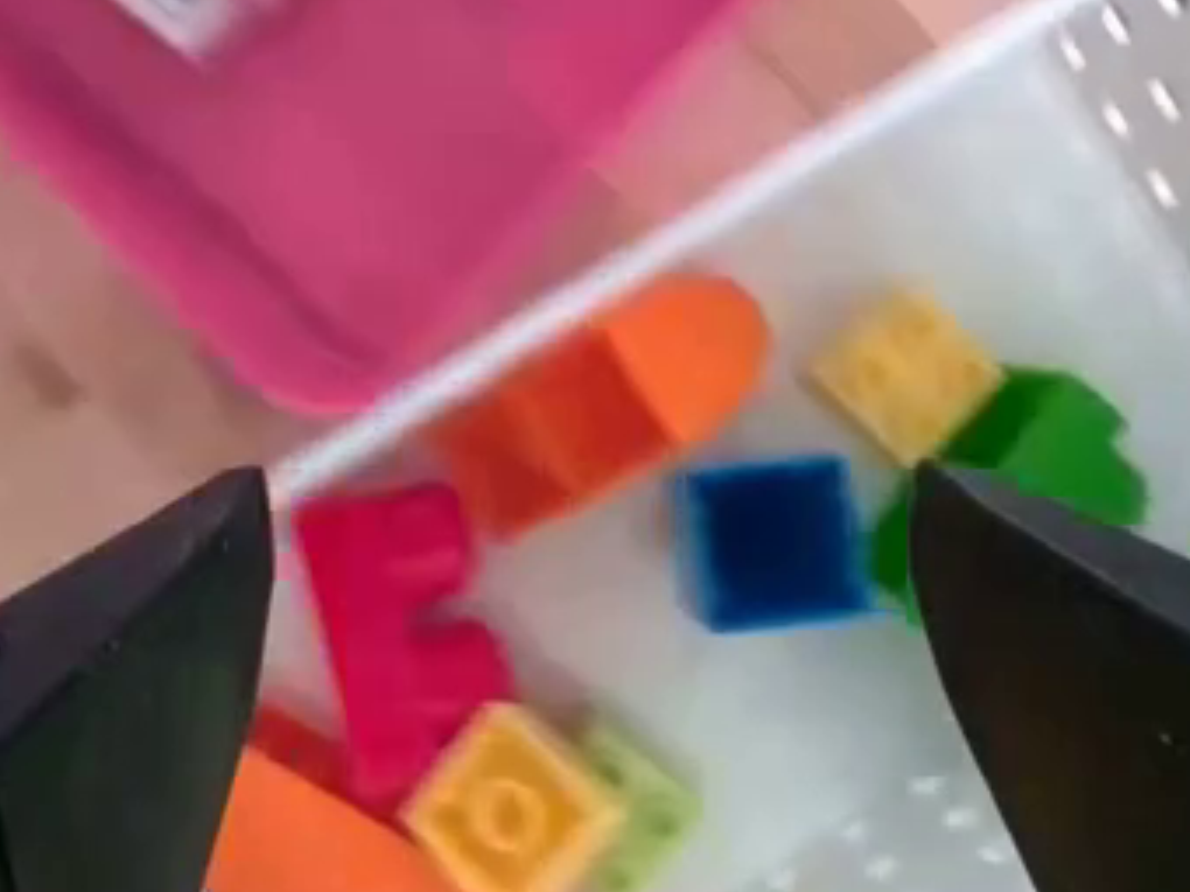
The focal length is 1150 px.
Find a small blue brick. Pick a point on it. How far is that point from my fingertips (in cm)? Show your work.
Where the fingertips would meet: at (619, 536), depth ≈ 10.9 cm
Small blue brick: at (768, 512), depth ≈ 24.6 cm
Forward = object depth − fingertip depth = 24.6 − 10.9 = 13.7 cm
Right of the fingertips ≈ 4.5 cm
Down from the fingertips ≈ 1.8 cm
Distance = √(forward² + right² + down²) = √(13.7² + 4.5² + 1.8²) = 14.5 cm
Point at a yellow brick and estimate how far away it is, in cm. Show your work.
Pixel: (509, 813)
Edge pixels: (445, 752), (578, 886)
Span in the image = √((578 − 445)² + (886 − 752)²) = 189 px
Physical span ≈ 4.0 cm
Depth = focal length × physical span / span in the image = 1150 × 4.0 / 189 = 24.3 cm
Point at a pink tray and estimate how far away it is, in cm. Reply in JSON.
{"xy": [316, 183], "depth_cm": 28.4}
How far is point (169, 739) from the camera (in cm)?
8.1
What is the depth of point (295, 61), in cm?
28.6
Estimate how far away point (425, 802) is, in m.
0.247
